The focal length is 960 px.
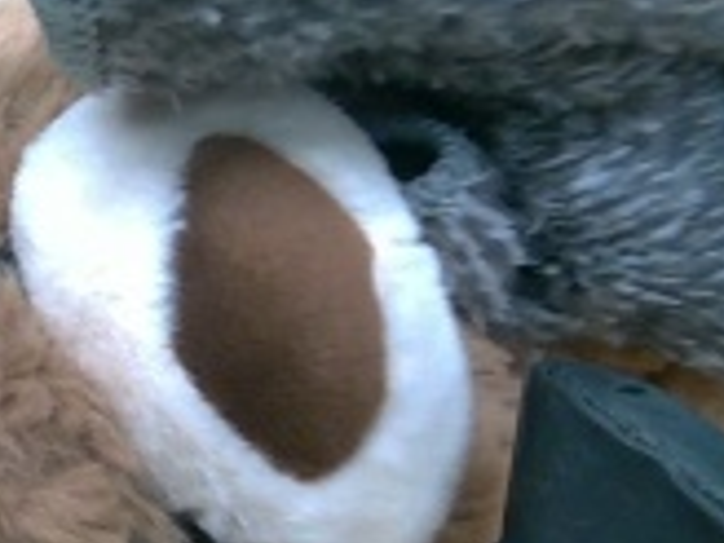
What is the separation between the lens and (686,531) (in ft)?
0.26

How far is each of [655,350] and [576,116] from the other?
3.6 cm

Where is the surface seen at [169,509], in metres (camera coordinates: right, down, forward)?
(-0.022, 0.028, 0.108)

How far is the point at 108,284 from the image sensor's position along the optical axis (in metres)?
0.11

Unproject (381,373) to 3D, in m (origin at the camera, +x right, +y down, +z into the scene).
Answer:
(0.002, 0.012, 0.112)

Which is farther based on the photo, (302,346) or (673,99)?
(673,99)

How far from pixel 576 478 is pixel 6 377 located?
5.9cm

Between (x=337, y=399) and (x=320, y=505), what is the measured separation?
0.01m

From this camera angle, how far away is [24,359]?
0.10m

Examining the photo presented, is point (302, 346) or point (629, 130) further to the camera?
point (629, 130)

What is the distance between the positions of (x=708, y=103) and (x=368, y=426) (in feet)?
0.20

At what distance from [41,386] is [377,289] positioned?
0.132 ft

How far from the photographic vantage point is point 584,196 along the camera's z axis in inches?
5.27

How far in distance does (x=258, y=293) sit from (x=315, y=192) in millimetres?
14

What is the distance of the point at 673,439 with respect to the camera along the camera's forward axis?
0.09m

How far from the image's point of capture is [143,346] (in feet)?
0.35

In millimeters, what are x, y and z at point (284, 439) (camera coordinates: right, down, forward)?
(-9, 19, 109)

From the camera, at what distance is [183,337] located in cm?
10.8

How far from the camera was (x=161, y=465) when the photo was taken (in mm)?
107

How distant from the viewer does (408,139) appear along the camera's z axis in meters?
0.13

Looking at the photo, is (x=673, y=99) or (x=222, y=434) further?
(x=673, y=99)
